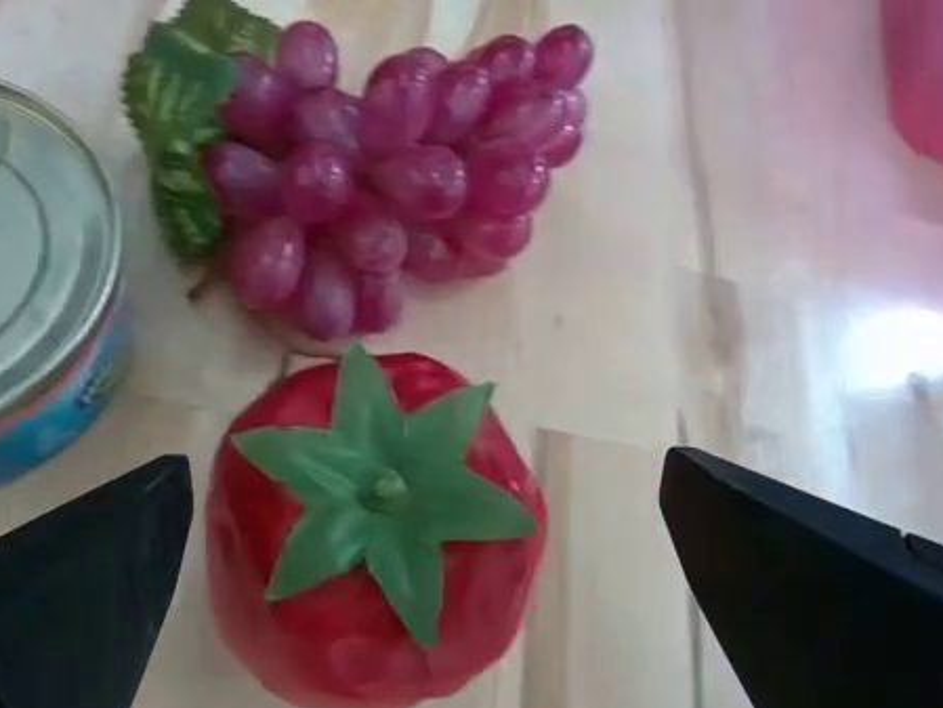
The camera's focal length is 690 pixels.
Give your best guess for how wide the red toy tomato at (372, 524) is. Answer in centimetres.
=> 5.8 cm.
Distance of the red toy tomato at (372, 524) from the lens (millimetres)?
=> 105 mm.
